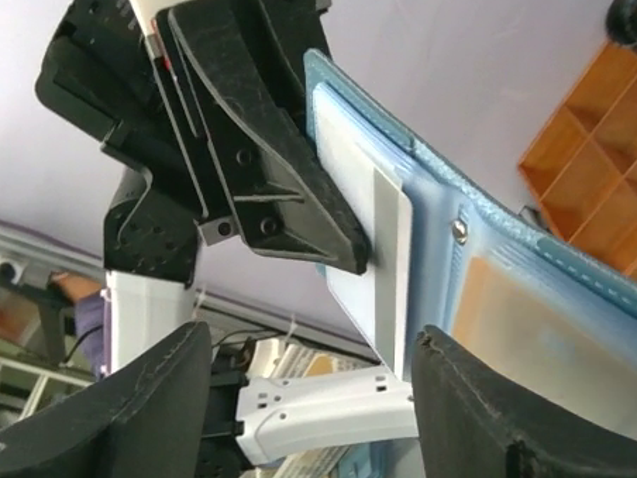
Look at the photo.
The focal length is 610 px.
(1) Depth estimate for the spot at pixel [250, 257], please. Tell me briefly.
Solution: It's roughly 31.3 inches from the lens.
(2) From the camera, how far is the spot at pixel [617, 463]? Tell me briefly.
Solution: It's 2.6 inches away.
(3) Compute the depth of the spot at pixel [613, 157] in camera coordinates. Tell me briefly.
Solution: 23.3 inches or so.
(4) Camera-to-spot at pixel [306, 152] range? Tell me briefly.
Solution: Estimated at 8.1 inches.
